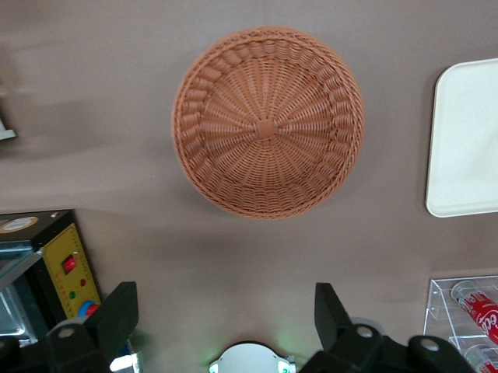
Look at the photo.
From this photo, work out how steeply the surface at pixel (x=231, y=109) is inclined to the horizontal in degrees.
2

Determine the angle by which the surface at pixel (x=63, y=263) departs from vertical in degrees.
1

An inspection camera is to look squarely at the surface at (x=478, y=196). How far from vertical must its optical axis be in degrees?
0

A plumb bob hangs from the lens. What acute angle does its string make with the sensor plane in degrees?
69

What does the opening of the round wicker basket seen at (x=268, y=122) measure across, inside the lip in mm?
272

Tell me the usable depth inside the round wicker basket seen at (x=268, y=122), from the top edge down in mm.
46

